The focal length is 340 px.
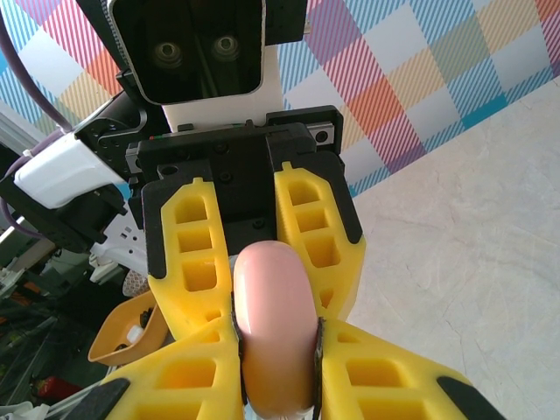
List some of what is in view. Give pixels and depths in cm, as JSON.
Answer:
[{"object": "table", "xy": [472, 263], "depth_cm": 46.7}]

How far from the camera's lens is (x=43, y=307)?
3.32m

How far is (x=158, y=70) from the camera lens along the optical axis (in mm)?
109

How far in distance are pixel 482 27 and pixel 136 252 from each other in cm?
68.8

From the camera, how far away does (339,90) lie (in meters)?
0.66

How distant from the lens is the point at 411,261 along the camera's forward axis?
0.53 meters

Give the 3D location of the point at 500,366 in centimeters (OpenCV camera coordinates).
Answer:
(24.4, 16.9, 37.1)

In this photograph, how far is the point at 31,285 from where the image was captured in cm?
340.3

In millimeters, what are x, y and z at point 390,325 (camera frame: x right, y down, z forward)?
(162, 162, 483)

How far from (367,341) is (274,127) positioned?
0.10 metres

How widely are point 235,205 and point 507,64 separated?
72.3cm

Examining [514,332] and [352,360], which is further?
[514,332]

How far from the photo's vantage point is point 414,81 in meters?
0.66

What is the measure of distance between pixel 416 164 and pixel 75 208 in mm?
589

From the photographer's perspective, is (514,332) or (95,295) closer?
(514,332)

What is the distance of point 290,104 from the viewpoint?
0.67 meters

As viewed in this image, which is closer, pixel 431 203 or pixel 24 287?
pixel 431 203

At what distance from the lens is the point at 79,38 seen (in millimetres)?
598
